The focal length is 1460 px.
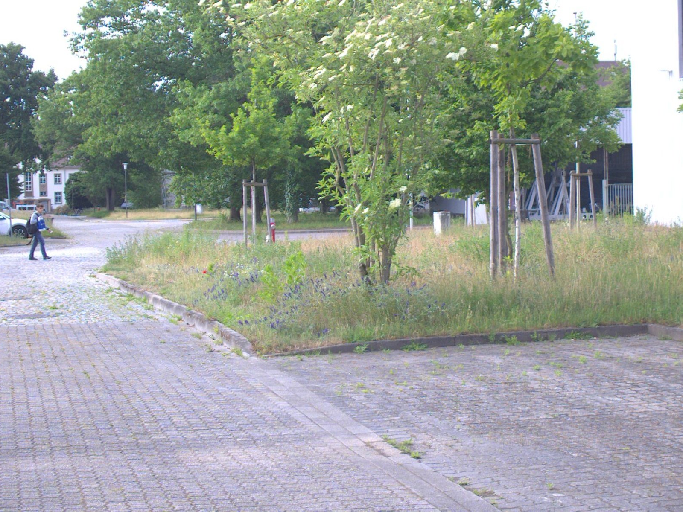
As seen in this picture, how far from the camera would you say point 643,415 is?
35.4 feet

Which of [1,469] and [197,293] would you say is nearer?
[1,469]

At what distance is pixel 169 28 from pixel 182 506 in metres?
73.0

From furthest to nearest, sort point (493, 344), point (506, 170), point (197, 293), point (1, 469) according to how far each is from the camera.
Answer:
point (197, 293) > point (506, 170) > point (493, 344) > point (1, 469)

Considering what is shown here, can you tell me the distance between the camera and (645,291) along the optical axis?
16647 millimetres

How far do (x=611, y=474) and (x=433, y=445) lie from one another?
1619 millimetres

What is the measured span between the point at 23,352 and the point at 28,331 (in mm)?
2487

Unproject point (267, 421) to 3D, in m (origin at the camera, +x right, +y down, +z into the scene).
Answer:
(-0.55, 1.23, 10.92)

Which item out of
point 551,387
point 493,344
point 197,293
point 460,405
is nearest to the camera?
point 460,405

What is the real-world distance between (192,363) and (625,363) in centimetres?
423

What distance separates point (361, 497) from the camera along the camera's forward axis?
8.33 m

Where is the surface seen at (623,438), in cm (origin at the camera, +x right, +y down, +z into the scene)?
(191, 123, 993)

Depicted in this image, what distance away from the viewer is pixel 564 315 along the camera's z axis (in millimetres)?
15578

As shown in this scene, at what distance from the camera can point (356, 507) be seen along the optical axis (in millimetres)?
8039

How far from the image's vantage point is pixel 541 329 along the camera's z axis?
15.4m

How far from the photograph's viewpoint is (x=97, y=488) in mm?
8676

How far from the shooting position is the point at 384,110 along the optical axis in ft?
51.1

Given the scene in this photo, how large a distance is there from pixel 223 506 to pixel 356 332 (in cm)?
713

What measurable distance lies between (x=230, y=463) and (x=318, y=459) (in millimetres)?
573

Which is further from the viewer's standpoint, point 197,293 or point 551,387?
point 197,293

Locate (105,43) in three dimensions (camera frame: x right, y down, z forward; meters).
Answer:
(-12.63, -11.29, 78.25)

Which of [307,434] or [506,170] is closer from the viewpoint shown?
[307,434]

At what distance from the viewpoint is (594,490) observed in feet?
27.3
